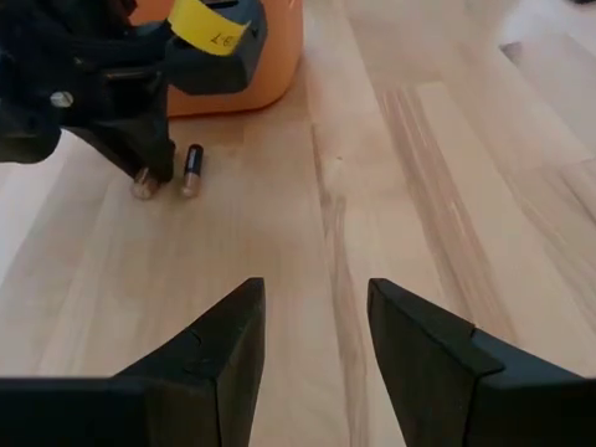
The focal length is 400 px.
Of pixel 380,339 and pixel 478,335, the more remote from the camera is pixel 380,339.
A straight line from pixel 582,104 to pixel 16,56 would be 27.9 cm long.
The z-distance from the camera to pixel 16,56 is 13.9 cm.
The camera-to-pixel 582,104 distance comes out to 23.3 cm.
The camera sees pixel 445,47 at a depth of 30.4 cm.
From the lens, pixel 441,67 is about 28.6 cm away.
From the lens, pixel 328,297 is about 17.8 cm away.
